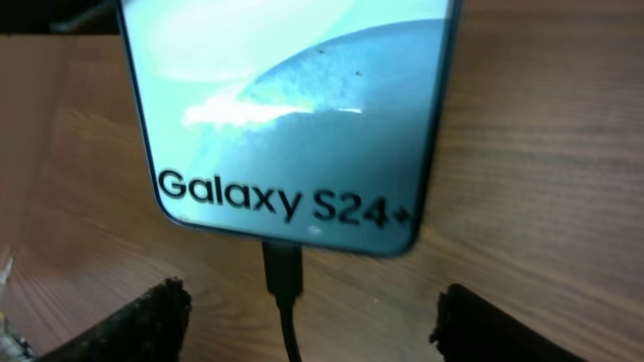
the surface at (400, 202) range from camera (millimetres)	77
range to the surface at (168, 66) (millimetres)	75
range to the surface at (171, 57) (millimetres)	74
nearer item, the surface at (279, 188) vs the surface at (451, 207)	surface at (279, 188)
